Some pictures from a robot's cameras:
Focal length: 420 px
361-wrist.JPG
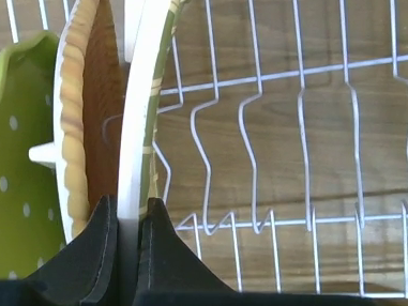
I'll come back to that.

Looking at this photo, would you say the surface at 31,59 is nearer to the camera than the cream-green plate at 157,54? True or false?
False.

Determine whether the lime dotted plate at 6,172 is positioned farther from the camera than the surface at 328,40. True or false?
False.

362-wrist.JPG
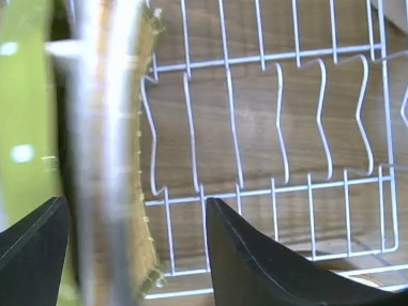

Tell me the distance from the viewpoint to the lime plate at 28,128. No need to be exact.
About 154 millimeters.

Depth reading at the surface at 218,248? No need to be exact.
About 123 millimeters.

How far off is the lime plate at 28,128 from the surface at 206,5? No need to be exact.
About 251 millimeters.

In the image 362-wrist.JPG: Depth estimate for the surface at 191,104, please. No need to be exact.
About 367 millimeters.

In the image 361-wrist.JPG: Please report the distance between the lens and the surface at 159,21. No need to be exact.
About 98 millimeters.

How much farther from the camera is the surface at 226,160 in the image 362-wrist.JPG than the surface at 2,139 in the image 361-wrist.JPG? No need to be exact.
203 millimeters.

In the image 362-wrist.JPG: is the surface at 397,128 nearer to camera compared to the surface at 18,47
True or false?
False.

